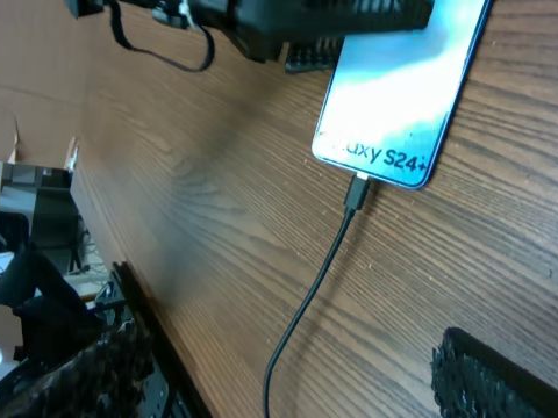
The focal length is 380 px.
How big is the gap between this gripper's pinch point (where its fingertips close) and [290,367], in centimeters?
22.4

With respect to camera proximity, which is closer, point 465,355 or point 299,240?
point 465,355

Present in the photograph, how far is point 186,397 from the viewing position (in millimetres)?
406

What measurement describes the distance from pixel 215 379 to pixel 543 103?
35.9 centimetres

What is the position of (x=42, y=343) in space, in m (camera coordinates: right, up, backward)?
(-0.228, -0.130, -0.374)

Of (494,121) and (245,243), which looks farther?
(245,243)

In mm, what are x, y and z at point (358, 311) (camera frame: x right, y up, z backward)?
(54, -69, -252)

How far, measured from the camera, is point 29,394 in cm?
6.3

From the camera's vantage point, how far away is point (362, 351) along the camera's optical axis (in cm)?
24.8

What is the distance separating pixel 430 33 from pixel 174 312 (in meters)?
0.394

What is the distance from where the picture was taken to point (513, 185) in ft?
0.603

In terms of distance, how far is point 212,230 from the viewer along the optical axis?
1.311ft

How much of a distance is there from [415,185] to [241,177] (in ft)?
0.617

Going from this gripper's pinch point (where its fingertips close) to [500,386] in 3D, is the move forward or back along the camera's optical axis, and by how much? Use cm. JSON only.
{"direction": "back", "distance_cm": 2.8}

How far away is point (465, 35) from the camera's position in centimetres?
19.8

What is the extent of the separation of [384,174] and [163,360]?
0.345 m

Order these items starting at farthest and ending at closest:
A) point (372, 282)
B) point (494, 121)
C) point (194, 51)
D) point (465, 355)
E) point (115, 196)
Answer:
point (115, 196) → point (194, 51) → point (372, 282) → point (494, 121) → point (465, 355)

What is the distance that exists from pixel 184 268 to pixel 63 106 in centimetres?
57.9

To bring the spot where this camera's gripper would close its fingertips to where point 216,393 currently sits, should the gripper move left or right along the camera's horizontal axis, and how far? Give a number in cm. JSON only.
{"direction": "left", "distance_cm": 6.6}

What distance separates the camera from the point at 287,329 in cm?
29.5

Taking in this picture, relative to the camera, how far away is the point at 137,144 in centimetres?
57.4

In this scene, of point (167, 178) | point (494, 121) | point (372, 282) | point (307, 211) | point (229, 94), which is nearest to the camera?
point (494, 121)

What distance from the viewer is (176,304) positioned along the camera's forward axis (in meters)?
0.455

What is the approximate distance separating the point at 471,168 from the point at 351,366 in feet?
0.494

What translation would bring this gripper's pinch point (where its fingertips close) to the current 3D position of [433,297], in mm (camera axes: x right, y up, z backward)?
(84, -17, -118)

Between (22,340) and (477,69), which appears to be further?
(22,340)

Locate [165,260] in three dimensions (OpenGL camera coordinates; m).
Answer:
(-0.142, -0.065, -0.483)
